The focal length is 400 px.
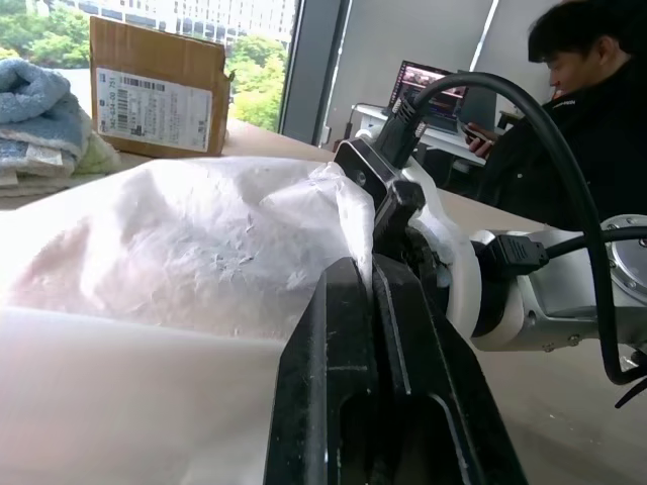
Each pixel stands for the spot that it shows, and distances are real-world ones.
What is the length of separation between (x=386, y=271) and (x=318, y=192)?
0.178ft

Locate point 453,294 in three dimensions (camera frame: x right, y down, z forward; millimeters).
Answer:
(49, 19, 151)

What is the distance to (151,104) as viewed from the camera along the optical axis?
43.8cm

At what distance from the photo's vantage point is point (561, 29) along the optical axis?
3.096ft

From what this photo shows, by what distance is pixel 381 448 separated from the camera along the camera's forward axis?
0.061m

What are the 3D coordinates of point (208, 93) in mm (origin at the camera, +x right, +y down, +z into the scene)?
(-128, -167, 439)

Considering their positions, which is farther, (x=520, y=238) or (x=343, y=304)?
(x=520, y=238)

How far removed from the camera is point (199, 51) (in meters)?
0.420

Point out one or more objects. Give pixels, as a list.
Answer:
- laptop (417, 77)
- person (576, 100)

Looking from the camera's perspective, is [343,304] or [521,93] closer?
[343,304]

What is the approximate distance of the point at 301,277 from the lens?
11.0cm

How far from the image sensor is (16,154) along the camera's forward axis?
308mm

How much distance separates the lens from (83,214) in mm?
117

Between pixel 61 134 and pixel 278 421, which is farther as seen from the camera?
pixel 61 134

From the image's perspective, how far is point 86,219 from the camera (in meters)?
0.115

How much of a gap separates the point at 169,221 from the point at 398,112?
0.095 metres

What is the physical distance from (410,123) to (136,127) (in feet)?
1.292

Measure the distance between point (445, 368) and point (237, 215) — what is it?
8.1cm
